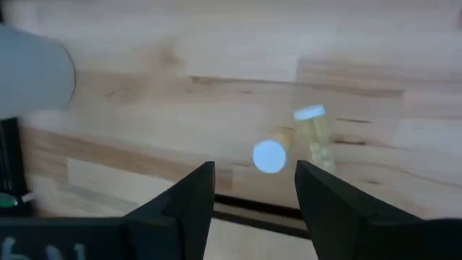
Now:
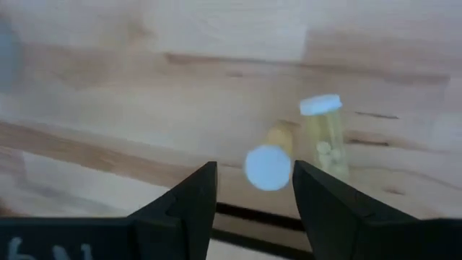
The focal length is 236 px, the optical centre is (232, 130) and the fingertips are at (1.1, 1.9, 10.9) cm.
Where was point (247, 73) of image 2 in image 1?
[254, 90]
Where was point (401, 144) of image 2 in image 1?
[375, 143]
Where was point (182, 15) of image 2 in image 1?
[205, 47]
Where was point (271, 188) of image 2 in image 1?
[272, 171]
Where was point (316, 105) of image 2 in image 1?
[306, 112]
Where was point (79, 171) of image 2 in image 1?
[116, 174]
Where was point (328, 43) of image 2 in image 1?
[315, 67]
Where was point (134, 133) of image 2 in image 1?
[165, 141]
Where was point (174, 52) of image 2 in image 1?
[198, 75]
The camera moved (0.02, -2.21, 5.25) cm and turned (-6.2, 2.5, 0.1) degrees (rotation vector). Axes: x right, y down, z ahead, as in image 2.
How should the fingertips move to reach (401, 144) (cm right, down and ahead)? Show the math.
In image 1: (375, 143)
Lens distortion: small
Corrected for the turn = (375, 143) rotated by (6.2, -2.5, -0.1) degrees = (361, 117)
Shift in x = 361 - 401 = -40 px
Pixels from centre = 361 - 232 = 129 px
Depth = (focal length * move right - pixels from centre * move ahead) / shift = (236 * 0.02 - 129 * 5.25) / (-40) = (4.72 - 677.25) / (-40) = -672.53 / (-40) = 16.8 cm
Right of the camera ≈ 12.2 cm
Down from the camera ≈ 1.0 cm
Offset = (right, down, depth) - fingertips = (12.2, 1.0, 16.8) - (1.1, 1.9, 10.9) = (11.1, -0.9, 5.9) cm
Would closing now pinch that exact spot? no
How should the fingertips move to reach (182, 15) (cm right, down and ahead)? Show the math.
In image 1: (205, 47)
Lens distortion: small
Corrected for the turn = (205, 47) rotated by (6.2, -2.5, -0.1) degrees = (193, 16)
Shift in x = 193 - 182 = 11 px
Pixels from centre = 193 - 232 = -39 px
Depth = (focal length * move right - pixels from centre * move ahead) / shift = (236 * 0.02 - (-39) * 5.25) / 11 = (4.72 - (-204.75)) / 11 = 209.47 / 11 = 19.0 cm
Right of the camera = (x - centre x) * depth / focal length = (182 - 232) * 19.0 / 236 = -4.0 cm
Down from the camera = (y - centre y) * depth / focal length = (15 - 130) * 19.0 / 236 = -9.3 cm
Offset = (right, down, depth) - fingertips = (-4.0, -9.3, 19.0) - (1.1, 1.9, 10.9) = (-5.1, -11.2, 8.1) cm
Would closing now pinch that exact spot? no
